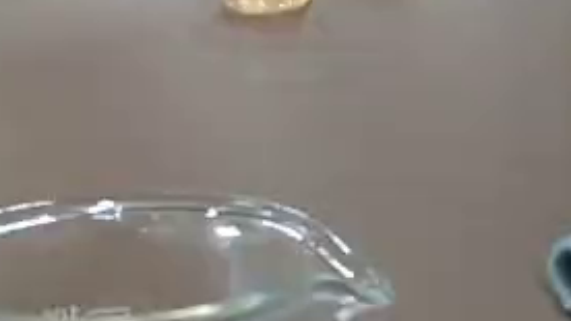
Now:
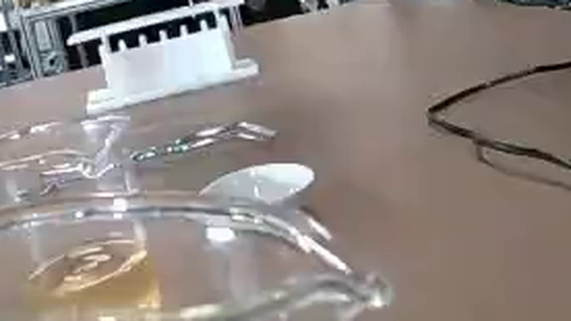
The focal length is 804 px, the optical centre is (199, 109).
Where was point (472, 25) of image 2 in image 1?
out of view
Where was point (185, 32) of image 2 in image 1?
out of view
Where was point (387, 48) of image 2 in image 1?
out of view
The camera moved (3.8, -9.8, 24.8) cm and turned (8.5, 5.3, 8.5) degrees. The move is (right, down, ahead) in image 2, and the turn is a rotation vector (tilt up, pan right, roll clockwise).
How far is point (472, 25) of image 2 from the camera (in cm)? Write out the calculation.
In image 1: out of view, so can't triangulate
Depth by eye: about 97.4 cm
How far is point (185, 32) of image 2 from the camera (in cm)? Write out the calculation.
In image 1: out of view, so can't triangulate
Depth by eye: about 103.5 cm
